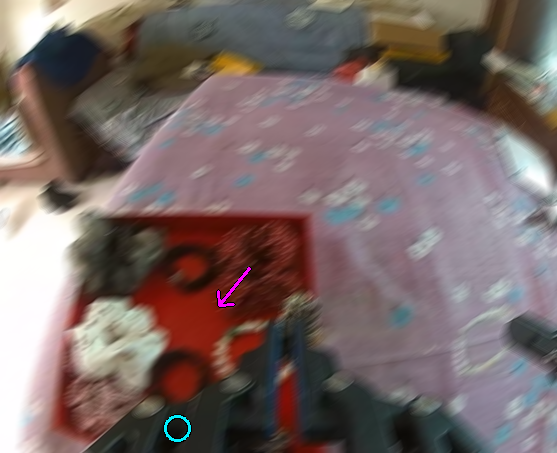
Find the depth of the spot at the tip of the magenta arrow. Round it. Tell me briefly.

24 cm or so.

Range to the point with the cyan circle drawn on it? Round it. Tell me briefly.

I'd say 6 cm.

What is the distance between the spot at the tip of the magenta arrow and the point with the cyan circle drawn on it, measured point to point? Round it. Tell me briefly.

They're about 19 cm apart.

